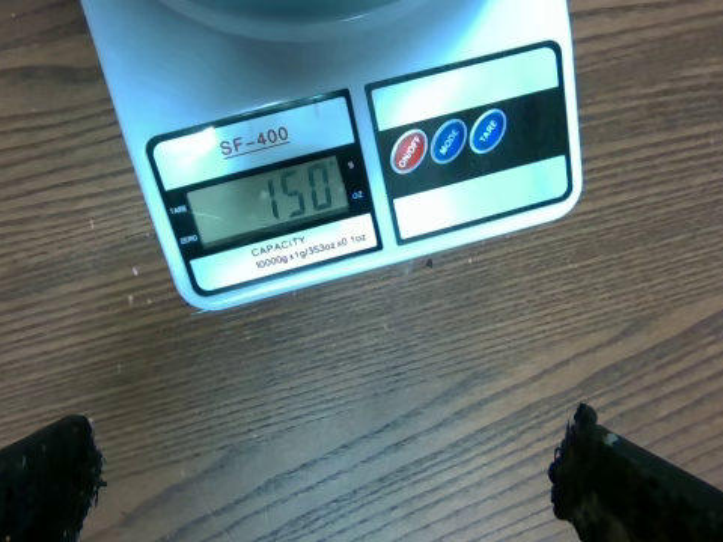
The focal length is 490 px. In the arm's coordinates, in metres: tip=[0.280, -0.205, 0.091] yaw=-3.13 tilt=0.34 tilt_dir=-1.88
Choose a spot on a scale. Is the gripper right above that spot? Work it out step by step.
Scale: at (351, 127)
Where the gripper would land: (308, 325)
Gap right in the image ≈ 0.013 m
Gap up in the image ≈ 0.072 m
Image right, in the arm's axes = (cos(yaw), sin(yaw)) = (cos(-3.13), sin(-3.13)) = (-1.000, -0.012)
Image up, in the arm's axes = (-sin(yaw), cos(yaw)) = (0.012, -1.000)
Move = gap right × image right + gap up × image up = 0.013 × (-1.000, -0.012) + 0.072 × (0.012, -1.000) = (-0.012, -0.072) m
Goal = tip + move = (0.280, -0.205) + (-0.012, -0.072) = (0.268, -0.277) m
Length of the move = √((-0.012)² + (-0.072)²) = 0.073 m
Lined up (within 0.02 m)? 0.073 ≥ 0.02, so no
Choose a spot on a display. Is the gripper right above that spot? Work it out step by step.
Display: at (280, 197)
Where the gripper would land: (308, 325)
Gap right in the image ≈ -0.010 m
Gap up in the image ≈ 0.049 m
Image right, in the arm's axes = (cos(yaw), sin(yaw)) = (cos(-3.13), sin(-3.13)) = (-1.000, -0.012)
Image up, in the arm's axes = (-sin(yaw), cos(yaw)) = (0.012, -1.000)
Move = gap right × image right + gap up × image up = -0.010 × (-1.000, -0.012) + 0.049 × (0.012, -1.000) = (0.011, -0.049) m
Goal = tip + move = (0.280, -0.205) + (0.011, -0.049) = (0.291, -0.254) m
Length of the move = √(0.011² + (-0.049)²) = 0.050 m
Lined up (within 0.02 m)? 0.050 ≥ 0.02, so no
